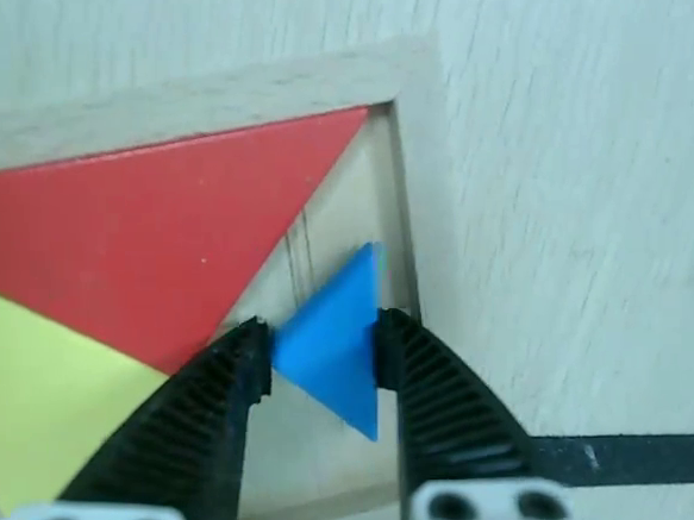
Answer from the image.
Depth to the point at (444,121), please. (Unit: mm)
119
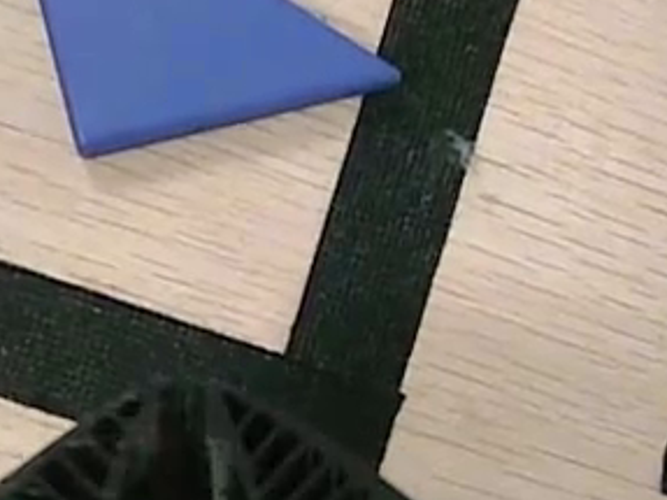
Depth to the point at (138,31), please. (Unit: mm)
146
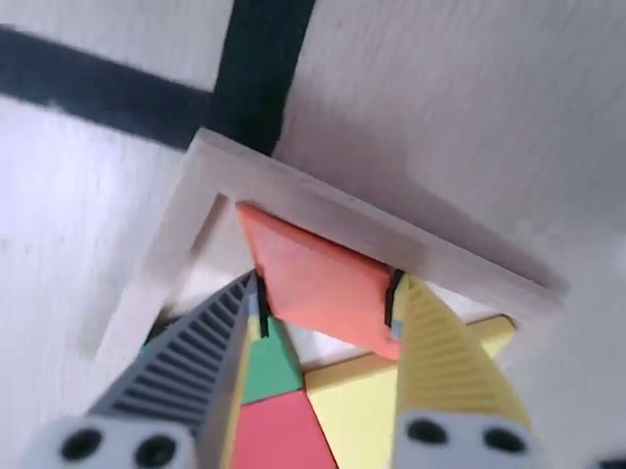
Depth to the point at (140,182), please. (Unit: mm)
132
